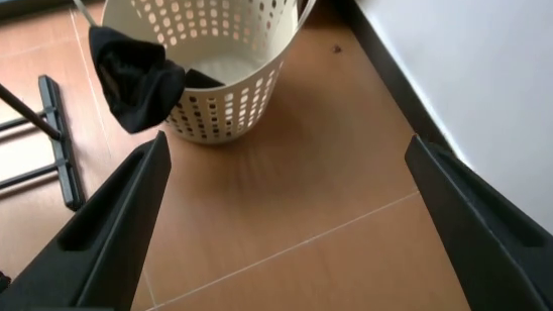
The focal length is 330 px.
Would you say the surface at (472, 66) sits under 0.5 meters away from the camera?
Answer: Nope
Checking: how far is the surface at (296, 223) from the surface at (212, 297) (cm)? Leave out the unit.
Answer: 25.9
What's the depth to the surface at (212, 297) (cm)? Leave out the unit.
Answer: 72.4
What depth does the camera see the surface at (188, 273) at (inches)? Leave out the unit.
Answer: 29.0
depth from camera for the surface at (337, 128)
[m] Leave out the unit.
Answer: 0.907
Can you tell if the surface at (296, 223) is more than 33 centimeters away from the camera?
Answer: Yep
